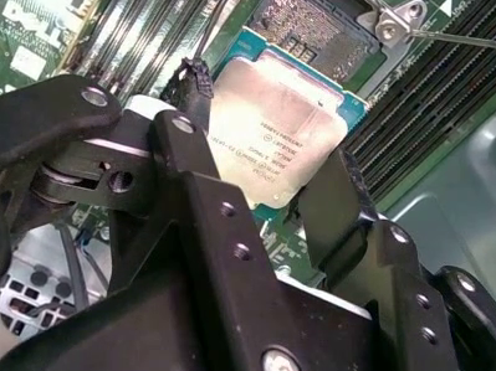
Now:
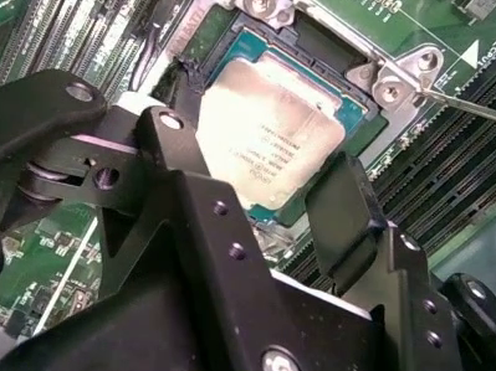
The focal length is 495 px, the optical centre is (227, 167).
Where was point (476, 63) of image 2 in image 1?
[450, 13]
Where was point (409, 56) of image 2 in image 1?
[402, 6]
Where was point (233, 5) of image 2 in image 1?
out of view
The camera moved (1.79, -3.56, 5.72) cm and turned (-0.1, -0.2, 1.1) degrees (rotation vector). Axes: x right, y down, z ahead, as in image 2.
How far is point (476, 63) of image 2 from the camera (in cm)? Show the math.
Match in image 1: (450, 13)
Lens distortion: small
Corrected for the turn = (450, 13) rotated by (0.1, 0.2, -1.1) degrees = (449, 8)
Shift in y = 8 - 63 = -55 px
Pixels from centre = 8 - 167 = -159 px
Depth = (focal length * move down - pixels from centre * move ahead) / shift = (495 * (-3.56) - (-159) * 5.72) / (-55) = (-1762.2 - (-909.48)) / (-55) = -852.72 / (-55) = 15.5 cm
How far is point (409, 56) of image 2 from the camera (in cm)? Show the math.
Match in image 1: (402, 6)
Lens distortion: small
Corrected for the turn = (402, 6) rotated by (0.1, 0.2, -1.1) degrees = (401, 1)
Shift in y = 1 - 56 = -55 px
Pixels from centre = 1 - 167 = -166 px
Depth = (focal length * move down - pixels from centre * move ahead) / shift = (495 * (-3.56) - (-166) * 5.72) / (-55) = (-1762.2 - (-949.52)) / (-55) = -812.68 / (-55) = 14.8 cm
